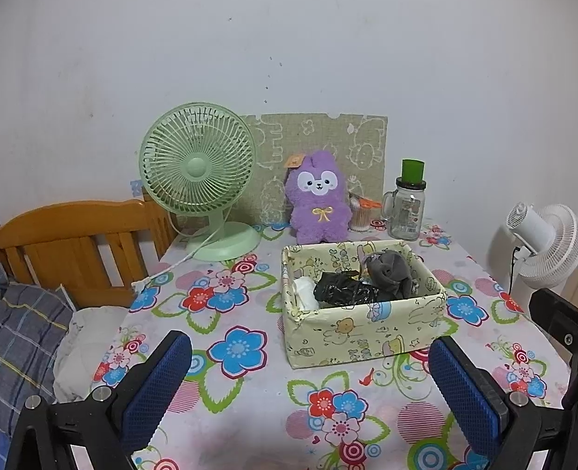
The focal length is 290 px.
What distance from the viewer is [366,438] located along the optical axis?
0.778 feet

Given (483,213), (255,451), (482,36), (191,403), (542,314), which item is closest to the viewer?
(542,314)

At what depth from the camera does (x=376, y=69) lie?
0.599 m

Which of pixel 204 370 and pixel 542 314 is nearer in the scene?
pixel 542 314

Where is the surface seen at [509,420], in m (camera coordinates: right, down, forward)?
(0.061, 0.051, 0.049)

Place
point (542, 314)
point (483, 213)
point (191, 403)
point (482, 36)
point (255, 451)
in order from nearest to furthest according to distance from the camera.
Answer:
point (542, 314), point (255, 451), point (191, 403), point (482, 36), point (483, 213)

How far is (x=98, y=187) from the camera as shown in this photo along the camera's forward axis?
68.5 cm

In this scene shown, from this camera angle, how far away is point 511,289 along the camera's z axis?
0.934 metres

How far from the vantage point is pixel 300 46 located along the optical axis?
22.56 inches

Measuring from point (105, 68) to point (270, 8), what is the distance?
1.486 ft

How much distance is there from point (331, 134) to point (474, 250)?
61.7 cm

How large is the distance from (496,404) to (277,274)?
1.612 ft

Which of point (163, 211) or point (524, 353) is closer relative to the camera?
point (524, 353)

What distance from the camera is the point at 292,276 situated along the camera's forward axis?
405 mm

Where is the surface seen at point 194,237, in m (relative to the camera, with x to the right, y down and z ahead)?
(-0.226, 0.003, 0.654)

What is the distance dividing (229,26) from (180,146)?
0.362 m

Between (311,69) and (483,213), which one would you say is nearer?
(311,69)

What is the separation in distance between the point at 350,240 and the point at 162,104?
0.578 metres

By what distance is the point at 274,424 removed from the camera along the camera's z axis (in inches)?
10.29

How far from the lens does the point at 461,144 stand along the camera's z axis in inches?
26.63

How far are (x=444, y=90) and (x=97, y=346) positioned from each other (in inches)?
40.06

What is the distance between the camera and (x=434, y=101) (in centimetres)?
62.8

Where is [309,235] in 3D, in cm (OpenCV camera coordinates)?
(4.6, 0.1, 62.5)
